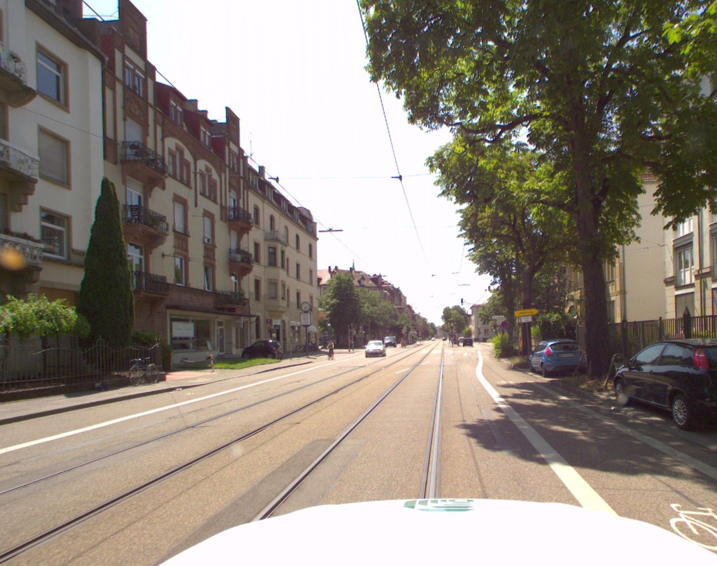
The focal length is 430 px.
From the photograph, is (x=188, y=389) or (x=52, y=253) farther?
(x=52, y=253)

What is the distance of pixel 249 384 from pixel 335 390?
4247 millimetres

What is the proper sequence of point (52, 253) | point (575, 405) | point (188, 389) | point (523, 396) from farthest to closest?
point (52, 253) → point (188, 389) → point (523, 396) → point (575, 405)

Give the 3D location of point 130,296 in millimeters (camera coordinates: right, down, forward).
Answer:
(-8296, 644, 17955)

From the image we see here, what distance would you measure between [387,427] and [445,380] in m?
7.86

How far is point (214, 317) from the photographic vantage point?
3458cm

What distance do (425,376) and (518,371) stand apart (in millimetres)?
5708

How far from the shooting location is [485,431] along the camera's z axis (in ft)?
20.7

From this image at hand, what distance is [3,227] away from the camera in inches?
721

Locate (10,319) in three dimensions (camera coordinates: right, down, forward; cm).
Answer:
(-966, 114, 1414)

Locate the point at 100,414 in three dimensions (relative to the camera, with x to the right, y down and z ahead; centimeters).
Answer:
(-550, 289, 1027)

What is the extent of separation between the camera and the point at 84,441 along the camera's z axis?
7250 mm

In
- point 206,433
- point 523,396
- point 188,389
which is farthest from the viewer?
point 188,389

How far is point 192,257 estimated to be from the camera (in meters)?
32.6

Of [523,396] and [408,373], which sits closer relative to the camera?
[523,396]

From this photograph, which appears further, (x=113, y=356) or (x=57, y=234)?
(x=57, y=234)

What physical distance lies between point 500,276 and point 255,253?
23683 millimetres

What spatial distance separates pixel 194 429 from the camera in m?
7.75

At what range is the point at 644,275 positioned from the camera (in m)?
32.4

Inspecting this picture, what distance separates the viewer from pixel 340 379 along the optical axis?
16259mm

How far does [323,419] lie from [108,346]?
38.3 ft

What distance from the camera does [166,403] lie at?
11788mm

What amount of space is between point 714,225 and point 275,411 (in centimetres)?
2443
